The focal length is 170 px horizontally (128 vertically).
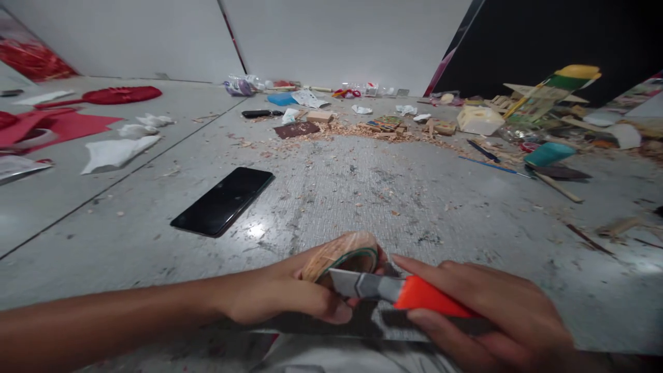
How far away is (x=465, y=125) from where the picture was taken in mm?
534

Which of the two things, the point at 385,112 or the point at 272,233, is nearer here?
the point at 272,233

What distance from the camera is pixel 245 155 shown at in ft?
1.251

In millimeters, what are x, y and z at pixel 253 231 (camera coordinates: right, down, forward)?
(-126, 93, 246)

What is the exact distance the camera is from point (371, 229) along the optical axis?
0.849 feet

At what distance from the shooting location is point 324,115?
1.779ft

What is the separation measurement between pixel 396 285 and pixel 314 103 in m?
0.746

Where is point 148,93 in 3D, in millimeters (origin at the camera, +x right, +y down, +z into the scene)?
(-731, -463, 641)

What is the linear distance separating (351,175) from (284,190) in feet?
0.458

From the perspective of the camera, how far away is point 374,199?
30.4 centimetres

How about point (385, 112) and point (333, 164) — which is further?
point (385, 112)

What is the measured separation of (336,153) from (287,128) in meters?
0.200

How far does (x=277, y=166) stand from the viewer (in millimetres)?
359

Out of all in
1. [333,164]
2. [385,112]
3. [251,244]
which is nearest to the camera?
[251,244]

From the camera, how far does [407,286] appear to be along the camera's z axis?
0.125 metres

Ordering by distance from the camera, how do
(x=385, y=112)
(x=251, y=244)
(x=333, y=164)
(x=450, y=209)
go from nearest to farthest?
(x=251, y=244), (x=450, y=209), (x=333, y=164), (x=385, y=112)

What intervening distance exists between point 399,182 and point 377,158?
0.099m

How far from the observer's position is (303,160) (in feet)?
1.251

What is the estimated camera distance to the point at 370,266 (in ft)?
0.556

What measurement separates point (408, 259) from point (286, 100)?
0.777 metres

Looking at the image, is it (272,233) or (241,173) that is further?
(241,173)

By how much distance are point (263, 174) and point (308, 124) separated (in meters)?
0.294

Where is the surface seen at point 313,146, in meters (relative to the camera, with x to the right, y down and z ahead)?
(-0.067, -0.129, 0.427)
